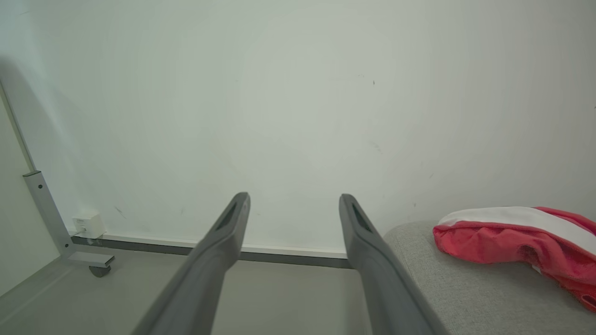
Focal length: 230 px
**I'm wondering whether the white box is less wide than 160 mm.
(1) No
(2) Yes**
2

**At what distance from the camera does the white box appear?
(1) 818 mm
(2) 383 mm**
1

